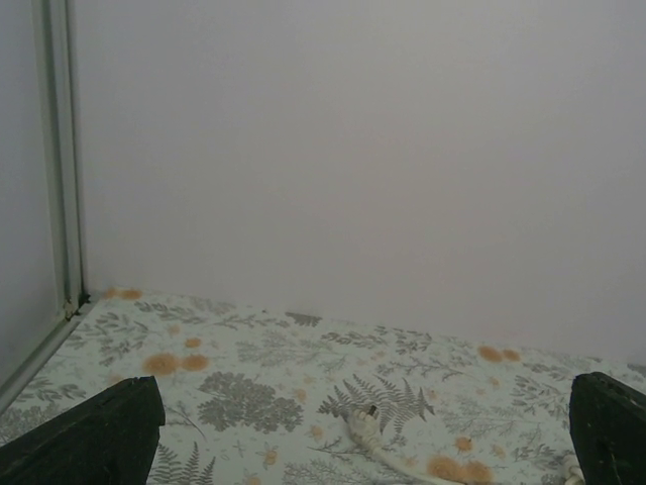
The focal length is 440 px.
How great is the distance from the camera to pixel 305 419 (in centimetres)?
51.8

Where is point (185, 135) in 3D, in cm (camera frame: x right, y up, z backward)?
(-17.8, 13.9, -58.0)

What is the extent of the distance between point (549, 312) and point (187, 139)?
24.28 inches

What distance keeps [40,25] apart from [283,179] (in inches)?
12.43

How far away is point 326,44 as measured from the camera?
0.525 meters

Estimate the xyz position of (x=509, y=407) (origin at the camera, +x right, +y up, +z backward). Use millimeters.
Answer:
(262, -232, -594)

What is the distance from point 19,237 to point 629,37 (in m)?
0.772

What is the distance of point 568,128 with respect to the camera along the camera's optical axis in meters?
0.560

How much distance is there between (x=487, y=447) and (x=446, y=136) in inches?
15.65

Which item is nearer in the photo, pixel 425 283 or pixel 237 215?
pixel 237 215

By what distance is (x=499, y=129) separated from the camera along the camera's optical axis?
1.847 feet

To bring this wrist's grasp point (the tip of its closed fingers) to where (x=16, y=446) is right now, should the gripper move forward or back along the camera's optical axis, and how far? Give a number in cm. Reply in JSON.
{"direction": "back", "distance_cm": 2.8}

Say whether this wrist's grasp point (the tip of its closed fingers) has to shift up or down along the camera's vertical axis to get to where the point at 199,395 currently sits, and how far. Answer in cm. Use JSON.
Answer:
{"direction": "down", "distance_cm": 14.6}

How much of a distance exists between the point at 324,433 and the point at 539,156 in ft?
1.493

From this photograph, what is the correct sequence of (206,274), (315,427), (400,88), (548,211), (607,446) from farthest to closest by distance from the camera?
(206,274) → (548,211) → (400,88) → (315,427) → (607,446)

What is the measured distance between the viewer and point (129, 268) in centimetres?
67.4

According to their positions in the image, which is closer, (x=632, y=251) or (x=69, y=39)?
(x=69, y=39)

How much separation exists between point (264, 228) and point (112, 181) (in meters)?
0.214

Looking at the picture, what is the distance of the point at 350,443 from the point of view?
0.499 metres

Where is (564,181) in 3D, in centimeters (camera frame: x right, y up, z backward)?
(34.3, 8.7, -59.3)

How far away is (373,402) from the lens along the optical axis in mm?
560

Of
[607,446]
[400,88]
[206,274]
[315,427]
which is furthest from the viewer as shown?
[206,274]

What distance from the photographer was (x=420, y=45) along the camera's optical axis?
1.709ft

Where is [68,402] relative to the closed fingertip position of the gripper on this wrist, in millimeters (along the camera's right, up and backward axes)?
(-281, -137, -391)

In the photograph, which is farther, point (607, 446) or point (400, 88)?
point (400, 88)

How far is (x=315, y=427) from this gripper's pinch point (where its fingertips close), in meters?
0.454

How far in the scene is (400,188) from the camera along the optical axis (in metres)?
0.606
